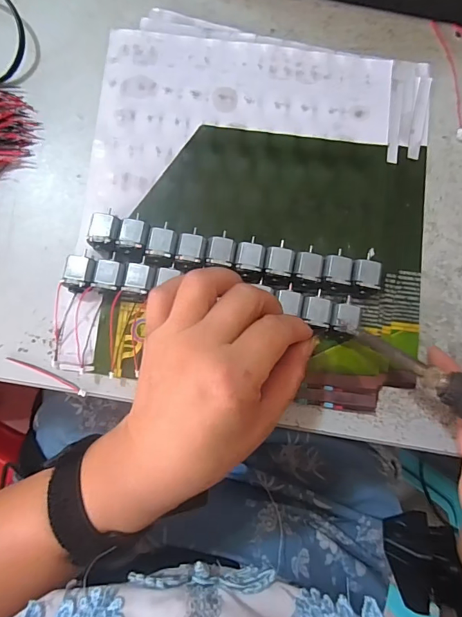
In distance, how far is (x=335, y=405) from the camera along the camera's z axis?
0.271m

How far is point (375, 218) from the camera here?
0.934 feet

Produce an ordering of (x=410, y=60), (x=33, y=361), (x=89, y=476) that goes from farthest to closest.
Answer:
(x=410, y=60) > (x=33, y=361) > (x=89, y=476)

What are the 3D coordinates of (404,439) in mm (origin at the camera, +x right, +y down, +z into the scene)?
(117, 88, 274)

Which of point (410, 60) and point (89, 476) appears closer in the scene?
point (89, 476)

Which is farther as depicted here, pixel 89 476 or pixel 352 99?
pixel 352 99

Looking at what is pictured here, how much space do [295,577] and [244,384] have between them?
0.242 m

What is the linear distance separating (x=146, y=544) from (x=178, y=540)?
0.025 m

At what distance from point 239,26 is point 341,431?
0.305 metres

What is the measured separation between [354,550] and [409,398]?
194 mm

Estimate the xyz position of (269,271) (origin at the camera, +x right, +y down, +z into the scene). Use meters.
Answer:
(0.025, -0.025, 0.265)

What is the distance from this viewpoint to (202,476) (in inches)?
8.18

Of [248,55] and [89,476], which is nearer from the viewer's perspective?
[89,476]

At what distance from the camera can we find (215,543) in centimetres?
32.5

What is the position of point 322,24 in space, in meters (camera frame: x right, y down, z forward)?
(0.070, -0.219, 0.306)

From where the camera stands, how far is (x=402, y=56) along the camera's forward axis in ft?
1.004

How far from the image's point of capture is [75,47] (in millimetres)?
298

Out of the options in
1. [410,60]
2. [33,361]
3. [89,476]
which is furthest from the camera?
[410,60]

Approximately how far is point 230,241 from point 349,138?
11.9 cm

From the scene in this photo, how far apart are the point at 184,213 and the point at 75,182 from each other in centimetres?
8.4

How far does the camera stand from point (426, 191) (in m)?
0.295

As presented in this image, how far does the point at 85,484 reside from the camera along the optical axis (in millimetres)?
218

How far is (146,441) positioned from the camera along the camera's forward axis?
8.40 inches
